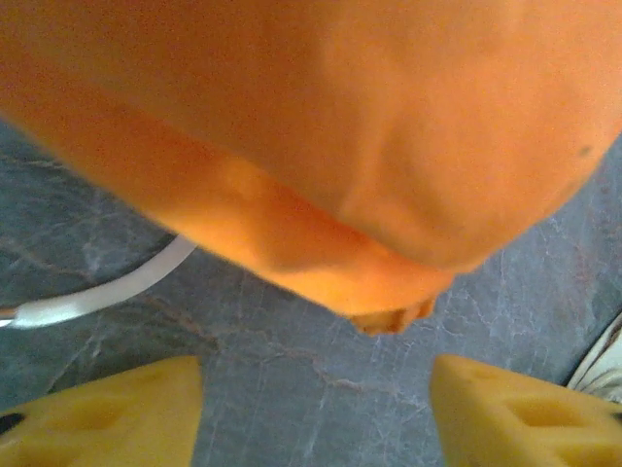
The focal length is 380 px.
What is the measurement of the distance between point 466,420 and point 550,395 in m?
0.016

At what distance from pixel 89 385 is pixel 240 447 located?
52 mm

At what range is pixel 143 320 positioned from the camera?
9.0 cm

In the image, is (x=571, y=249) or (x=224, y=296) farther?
(x=571, y=249)

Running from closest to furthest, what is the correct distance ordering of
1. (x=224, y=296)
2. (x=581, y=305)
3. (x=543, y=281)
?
1. (x=224, y=296)
2. (x=543, y=281)
3. (x=581, y=305)

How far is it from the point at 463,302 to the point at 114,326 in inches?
5.41

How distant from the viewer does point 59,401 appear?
68 mm

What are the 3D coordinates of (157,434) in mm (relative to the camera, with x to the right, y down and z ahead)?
(-29, 38, 70)

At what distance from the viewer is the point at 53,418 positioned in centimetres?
6.4

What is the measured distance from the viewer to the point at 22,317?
76 mm

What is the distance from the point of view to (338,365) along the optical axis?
0.128 metres

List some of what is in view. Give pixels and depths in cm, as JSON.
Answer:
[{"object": "white drawstring", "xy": [106, 291], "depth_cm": 8.4}]

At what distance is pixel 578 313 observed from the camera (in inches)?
9.66

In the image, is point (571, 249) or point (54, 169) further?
point (571, 249)

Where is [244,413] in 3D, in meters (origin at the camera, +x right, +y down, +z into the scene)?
(-0.020, 0.052, 0.108)

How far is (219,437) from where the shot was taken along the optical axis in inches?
4.11

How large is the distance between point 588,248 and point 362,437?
203mm

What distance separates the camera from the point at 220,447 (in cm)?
10.5
